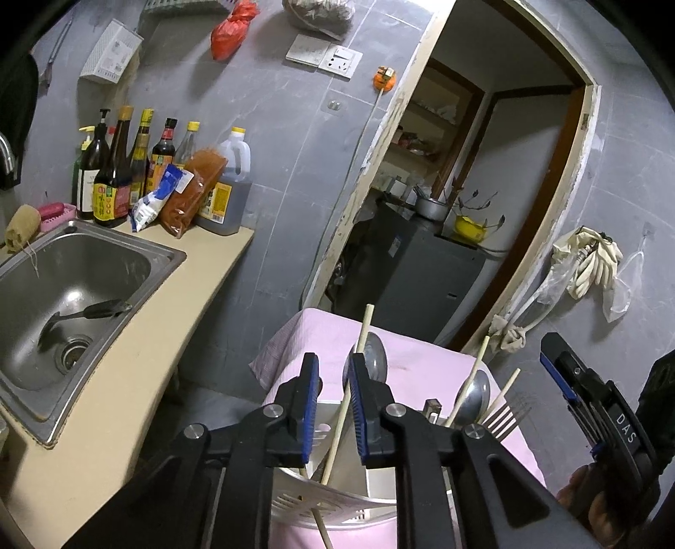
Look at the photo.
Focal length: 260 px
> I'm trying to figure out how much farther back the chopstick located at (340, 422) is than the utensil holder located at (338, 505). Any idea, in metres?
Something like 0.04m.
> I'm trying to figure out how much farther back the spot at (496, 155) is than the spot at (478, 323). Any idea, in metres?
Something like 0.27m.
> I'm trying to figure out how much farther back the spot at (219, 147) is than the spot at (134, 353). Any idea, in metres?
Something like 0.25m.
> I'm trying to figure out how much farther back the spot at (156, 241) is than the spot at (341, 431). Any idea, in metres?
Something like 0.28m.
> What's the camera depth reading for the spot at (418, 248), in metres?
About 1.11m.
